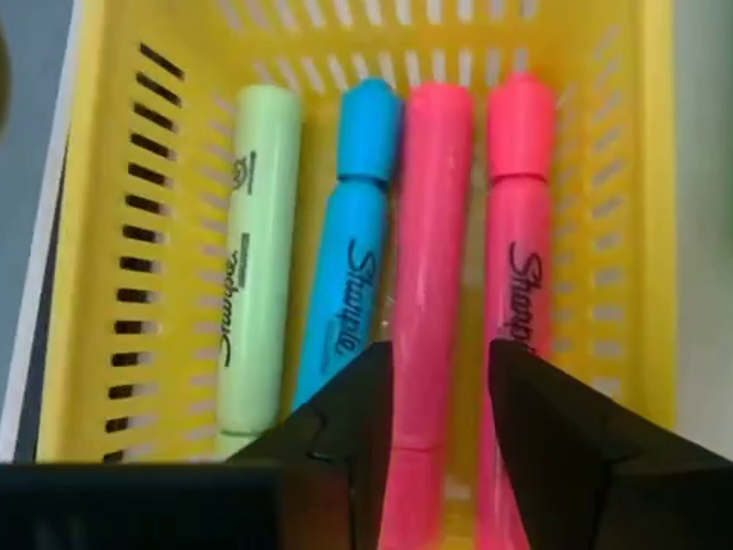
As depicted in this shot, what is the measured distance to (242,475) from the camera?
3.5 centimetres

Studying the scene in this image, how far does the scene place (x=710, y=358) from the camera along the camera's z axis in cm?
12.5

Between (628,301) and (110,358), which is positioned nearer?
(628,301)

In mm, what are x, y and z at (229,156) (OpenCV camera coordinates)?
(-38, -33, 140)

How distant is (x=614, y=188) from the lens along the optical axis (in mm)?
92

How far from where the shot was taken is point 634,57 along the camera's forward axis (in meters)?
0.085

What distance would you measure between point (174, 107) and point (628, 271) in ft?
0.354

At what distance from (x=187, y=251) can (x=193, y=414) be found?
0.043 m

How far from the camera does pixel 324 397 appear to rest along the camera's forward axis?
0.252ft

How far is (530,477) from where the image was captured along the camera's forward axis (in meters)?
0.081

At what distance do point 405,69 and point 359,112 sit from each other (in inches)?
0.76

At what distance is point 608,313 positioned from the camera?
93 millimetres

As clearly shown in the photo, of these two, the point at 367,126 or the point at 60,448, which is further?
the point at 367,126

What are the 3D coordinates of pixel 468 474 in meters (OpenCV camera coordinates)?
(0.027, 0.053, 0.129)

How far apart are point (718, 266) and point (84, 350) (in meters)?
0.155

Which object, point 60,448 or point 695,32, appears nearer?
point 60,448

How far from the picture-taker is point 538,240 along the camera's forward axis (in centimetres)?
11.3
